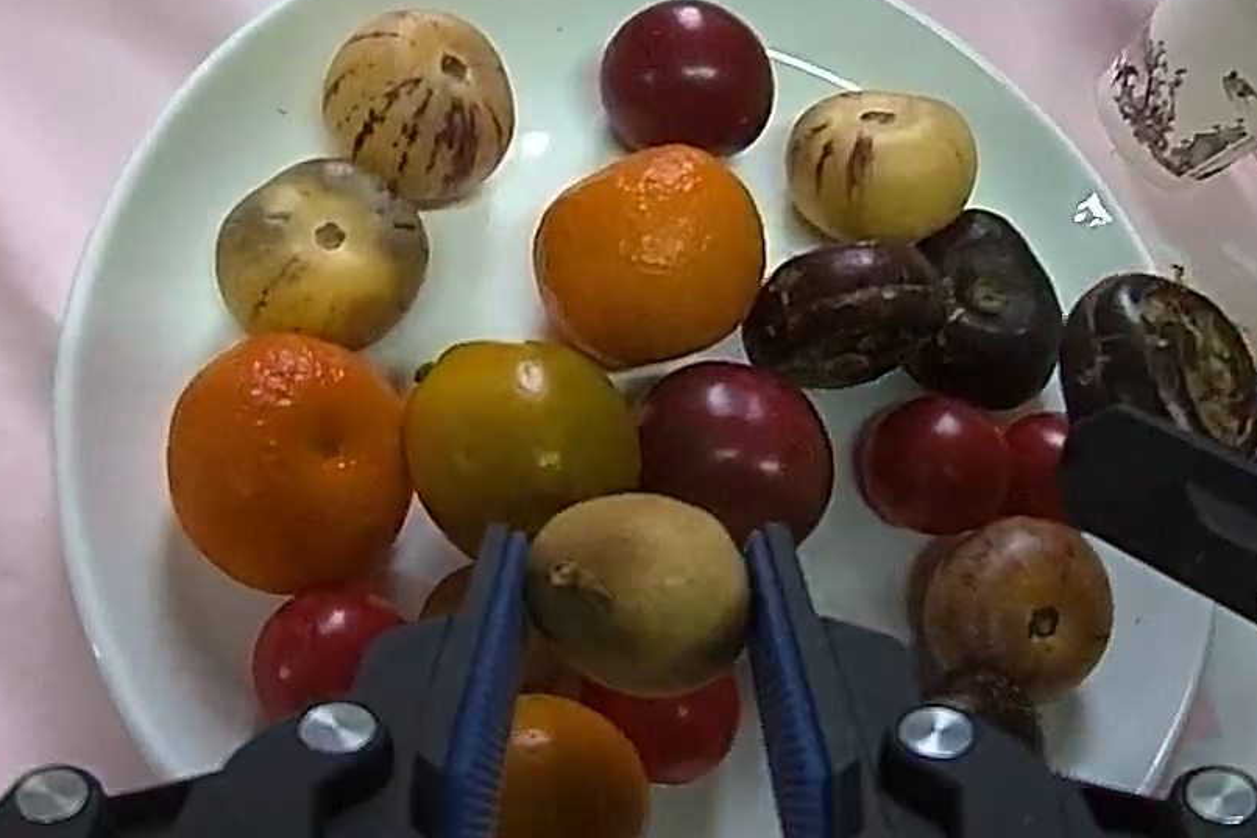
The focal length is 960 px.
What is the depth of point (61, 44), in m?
0.212
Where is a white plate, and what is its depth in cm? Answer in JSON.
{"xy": [134, 316], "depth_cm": 16.6}
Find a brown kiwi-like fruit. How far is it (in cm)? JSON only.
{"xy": [637, 592], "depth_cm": 10.9}
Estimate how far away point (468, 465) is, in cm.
15.3
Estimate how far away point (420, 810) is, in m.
0.074
